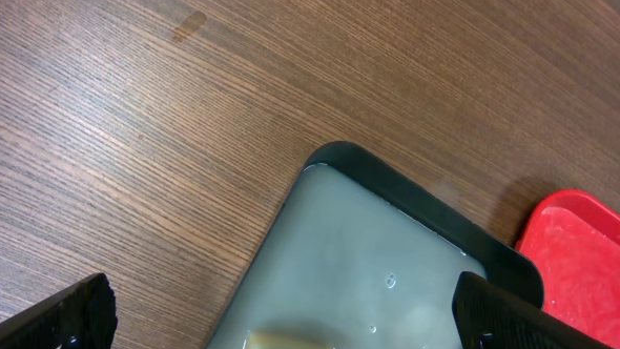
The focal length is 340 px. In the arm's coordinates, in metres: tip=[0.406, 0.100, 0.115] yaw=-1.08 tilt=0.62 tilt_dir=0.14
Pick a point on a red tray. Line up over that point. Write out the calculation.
Red tray: at (570, 242)
Going straight down, the gripper lands at: (234, 246)
Gap right in the picture ~ 0.280 m
Gap up in the picture ~ -0.001 m
Picture right, in the arm's axes = (cos(yaw), sin(yaw)) = (cos(-1.08), sin(-1.08)) = (0.471, -0.882)
Picture up, in the arm's axes = (-sin(yaw), cos(yaw)) = (0.882, 0.471)
Move = gap right * picture right + gap up * picture up = 0.280 * (0.471, -0.882) + (-0.001) * (0.882, 0.471) = (0.131, -0.247) m
New position = tip + move = (0.406, 0.100) + (0.131, -0.247) = (0.537, -0.147) m
Distance to move = sqrt(0.131**2 + (-0.247)**2) = 0.280 m
Already lined up (within 0.02 m)? 0.280 >= 0.02, so no
